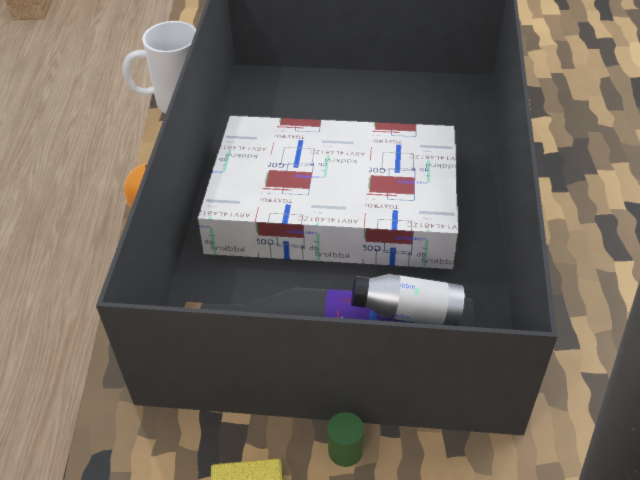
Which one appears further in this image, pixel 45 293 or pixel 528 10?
pixel 45 293

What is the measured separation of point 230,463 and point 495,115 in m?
0.63

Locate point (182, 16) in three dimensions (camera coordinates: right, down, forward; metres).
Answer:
(-0.229, -0.372, 1.320)

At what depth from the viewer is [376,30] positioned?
45.29 inches

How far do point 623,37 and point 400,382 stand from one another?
790 mm

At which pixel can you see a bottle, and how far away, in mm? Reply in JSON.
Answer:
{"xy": [410, 299], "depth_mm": 755}

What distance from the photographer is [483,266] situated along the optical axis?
937 mm

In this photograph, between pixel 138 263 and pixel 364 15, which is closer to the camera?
pixel 138 263

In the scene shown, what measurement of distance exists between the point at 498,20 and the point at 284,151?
1.245 feet

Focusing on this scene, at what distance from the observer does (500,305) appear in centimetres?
89.8

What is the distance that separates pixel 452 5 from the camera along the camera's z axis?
1.11 m

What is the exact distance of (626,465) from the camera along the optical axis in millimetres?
306

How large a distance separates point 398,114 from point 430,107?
0.161 feet

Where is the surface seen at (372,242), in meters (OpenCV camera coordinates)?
(0.060, 0.003, 0.902)

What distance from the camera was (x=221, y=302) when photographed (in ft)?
2.99

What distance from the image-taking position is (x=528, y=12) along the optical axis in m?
1.30

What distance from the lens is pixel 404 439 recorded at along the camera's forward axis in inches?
31.19

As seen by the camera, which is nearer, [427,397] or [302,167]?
[427,397]
